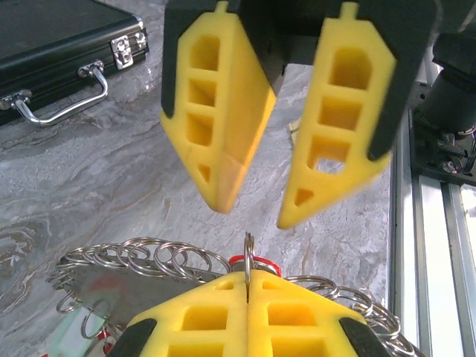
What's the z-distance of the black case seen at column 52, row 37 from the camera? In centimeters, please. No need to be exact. 35
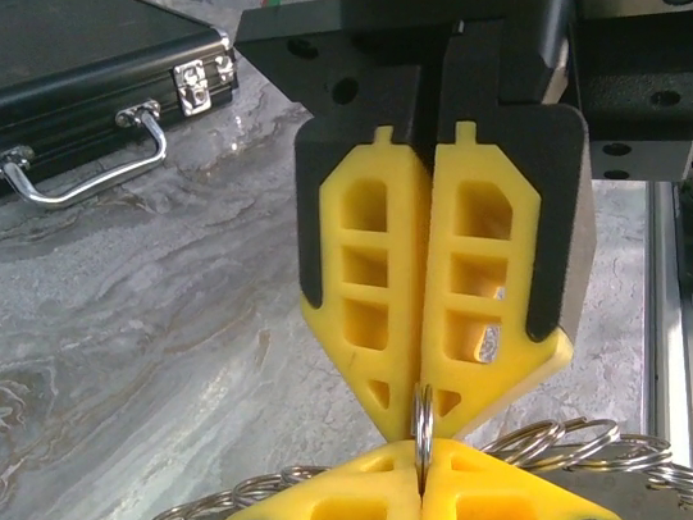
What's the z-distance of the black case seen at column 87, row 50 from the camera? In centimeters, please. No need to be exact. 37
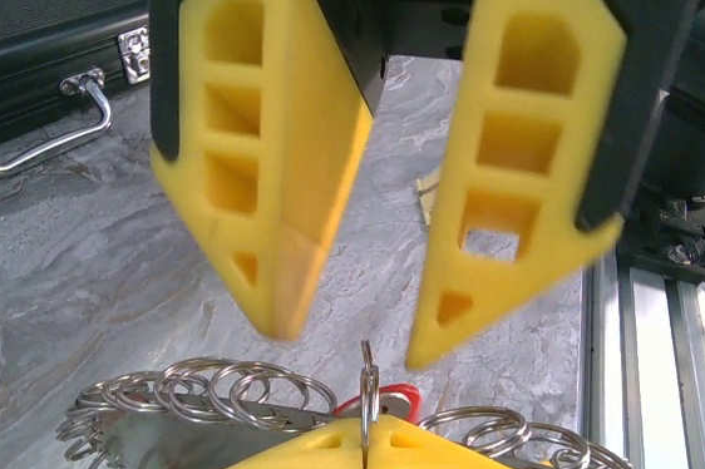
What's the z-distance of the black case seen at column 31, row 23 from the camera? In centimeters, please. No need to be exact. 35
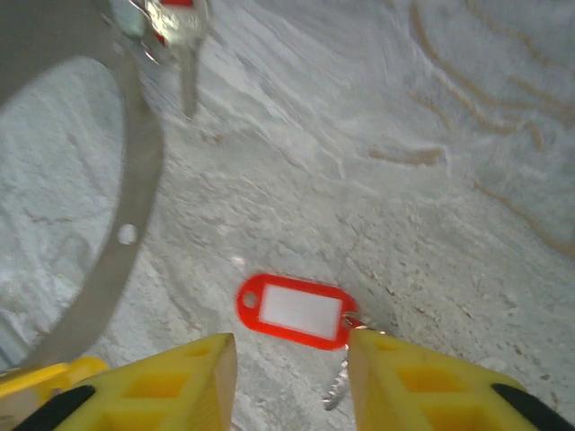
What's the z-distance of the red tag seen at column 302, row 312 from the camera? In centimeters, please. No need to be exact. 13
